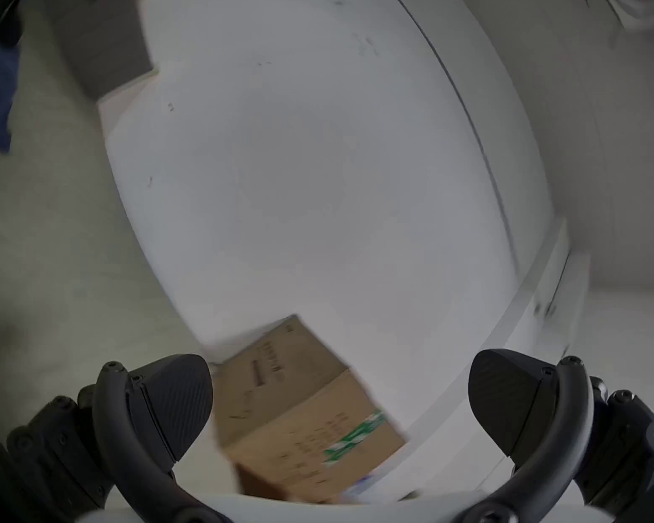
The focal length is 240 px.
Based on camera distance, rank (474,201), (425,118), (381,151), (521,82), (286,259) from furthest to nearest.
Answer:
(521,82) → (474,201) → (425,118) → (381,151) → (286,259)

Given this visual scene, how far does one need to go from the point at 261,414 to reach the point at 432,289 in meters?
1.384

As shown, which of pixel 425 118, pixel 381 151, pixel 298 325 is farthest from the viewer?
pixel 425 118

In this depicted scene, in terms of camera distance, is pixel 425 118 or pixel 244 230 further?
pixel 425 118

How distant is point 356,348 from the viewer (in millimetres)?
1384

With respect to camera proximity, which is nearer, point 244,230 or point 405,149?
point 244,230

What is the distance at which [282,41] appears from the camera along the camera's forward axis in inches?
40.34

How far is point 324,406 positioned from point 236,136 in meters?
1.203

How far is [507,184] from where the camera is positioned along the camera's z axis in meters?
2.061

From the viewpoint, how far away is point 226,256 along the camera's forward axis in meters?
1.075

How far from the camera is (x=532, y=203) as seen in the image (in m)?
2.393

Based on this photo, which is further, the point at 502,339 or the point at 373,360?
the point at 502,339

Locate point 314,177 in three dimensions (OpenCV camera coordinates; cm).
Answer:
(-7.2, -44.3, 121.1)

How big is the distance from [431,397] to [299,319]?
1.452 meters

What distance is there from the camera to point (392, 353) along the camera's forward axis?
148.9cm

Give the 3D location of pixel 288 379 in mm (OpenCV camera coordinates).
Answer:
(-131, 391, 728)

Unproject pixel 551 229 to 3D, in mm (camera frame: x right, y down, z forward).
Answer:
(3506, -408, 2606)

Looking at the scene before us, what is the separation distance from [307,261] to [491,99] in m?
2.916

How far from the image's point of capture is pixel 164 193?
926 millimetres

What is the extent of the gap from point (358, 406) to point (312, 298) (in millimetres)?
660

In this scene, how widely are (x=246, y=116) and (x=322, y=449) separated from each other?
1.470m

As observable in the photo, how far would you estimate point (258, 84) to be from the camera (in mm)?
1030

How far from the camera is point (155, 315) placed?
0.722 meters
